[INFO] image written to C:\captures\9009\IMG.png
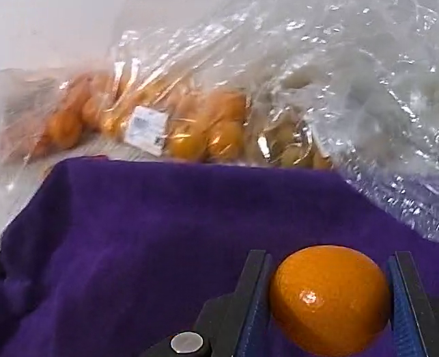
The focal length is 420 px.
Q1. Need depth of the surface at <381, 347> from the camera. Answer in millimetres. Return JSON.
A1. {"result_mm": 203}

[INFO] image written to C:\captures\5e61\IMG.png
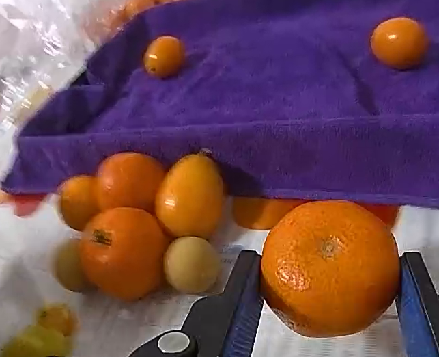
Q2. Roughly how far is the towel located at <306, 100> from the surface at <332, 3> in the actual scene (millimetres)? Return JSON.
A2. {"result_mm": 127}

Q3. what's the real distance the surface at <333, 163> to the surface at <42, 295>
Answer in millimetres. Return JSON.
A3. {"result_mm": 178}

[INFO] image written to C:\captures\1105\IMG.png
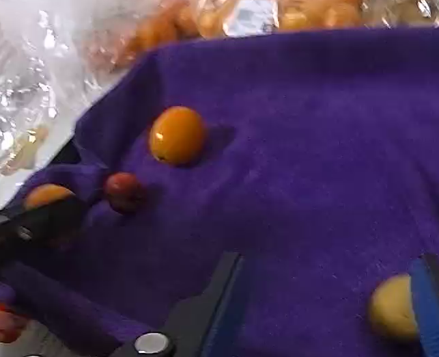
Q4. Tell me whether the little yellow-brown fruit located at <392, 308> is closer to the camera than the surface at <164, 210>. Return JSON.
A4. {"result": true}

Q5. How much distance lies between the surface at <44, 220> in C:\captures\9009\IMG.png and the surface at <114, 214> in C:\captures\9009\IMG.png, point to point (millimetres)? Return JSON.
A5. {"result_mm": 63}

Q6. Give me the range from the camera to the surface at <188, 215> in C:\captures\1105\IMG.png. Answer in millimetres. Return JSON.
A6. {"result_mm": 224}

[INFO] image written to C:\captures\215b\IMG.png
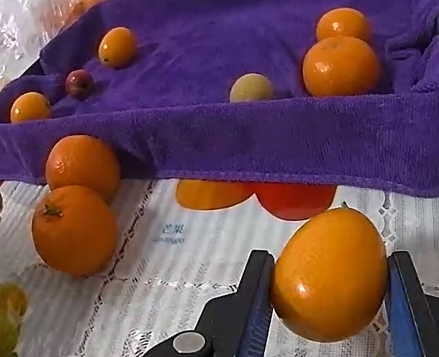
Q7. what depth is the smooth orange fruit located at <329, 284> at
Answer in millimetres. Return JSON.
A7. {"result_mm": 102}

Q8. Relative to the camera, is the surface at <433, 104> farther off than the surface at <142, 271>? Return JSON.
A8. {"result": false}

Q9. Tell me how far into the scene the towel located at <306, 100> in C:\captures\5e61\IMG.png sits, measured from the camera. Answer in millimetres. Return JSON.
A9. {"result_mm": 241}

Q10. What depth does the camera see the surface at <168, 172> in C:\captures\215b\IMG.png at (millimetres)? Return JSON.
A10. {"result_mm": 222}

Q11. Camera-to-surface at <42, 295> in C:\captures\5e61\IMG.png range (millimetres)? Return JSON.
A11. {"result_mm": 224}

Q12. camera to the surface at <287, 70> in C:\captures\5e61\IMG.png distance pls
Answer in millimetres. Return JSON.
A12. {"result_mm": 275}

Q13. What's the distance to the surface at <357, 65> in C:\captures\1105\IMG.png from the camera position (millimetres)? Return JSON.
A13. {"result_mm": 241}

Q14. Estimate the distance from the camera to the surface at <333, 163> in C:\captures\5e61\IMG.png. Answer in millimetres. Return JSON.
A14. {"result_mm": 175}

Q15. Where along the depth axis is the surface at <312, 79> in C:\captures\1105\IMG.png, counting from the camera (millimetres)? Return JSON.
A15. {"result_mm": 261}

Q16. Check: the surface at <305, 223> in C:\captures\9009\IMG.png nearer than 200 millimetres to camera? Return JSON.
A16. {"result": false}

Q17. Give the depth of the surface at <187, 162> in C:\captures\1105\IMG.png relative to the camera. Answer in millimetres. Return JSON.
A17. {"result_mm": 254}

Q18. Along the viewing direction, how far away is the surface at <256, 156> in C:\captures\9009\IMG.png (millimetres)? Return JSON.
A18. {"result_mm": 333}

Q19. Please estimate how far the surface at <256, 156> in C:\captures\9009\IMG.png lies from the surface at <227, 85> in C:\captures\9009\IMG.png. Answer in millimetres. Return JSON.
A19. {"result_mm": 81}

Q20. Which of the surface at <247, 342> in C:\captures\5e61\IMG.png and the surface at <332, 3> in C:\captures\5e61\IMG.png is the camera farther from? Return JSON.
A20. {"result": "surface at <332, 3> in C:\\captures\\5e61\\IMG.png"}

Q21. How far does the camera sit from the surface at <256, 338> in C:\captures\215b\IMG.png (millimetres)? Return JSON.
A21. {"result_mm": 92}

